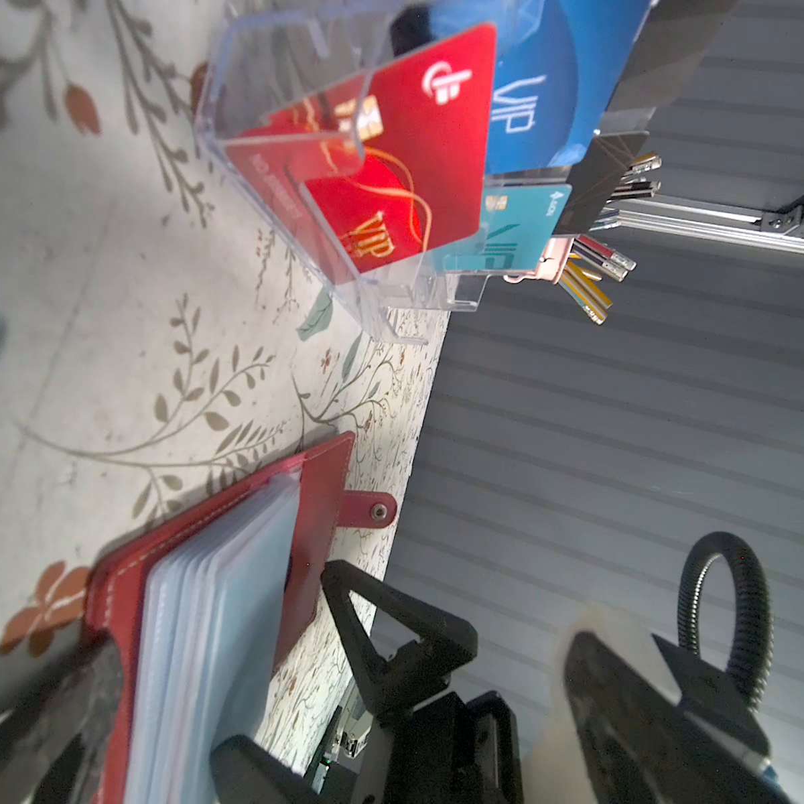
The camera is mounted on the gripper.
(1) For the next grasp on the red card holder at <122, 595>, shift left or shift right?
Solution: left
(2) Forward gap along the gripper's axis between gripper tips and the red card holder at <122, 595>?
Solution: approximately 0.5 centimeters
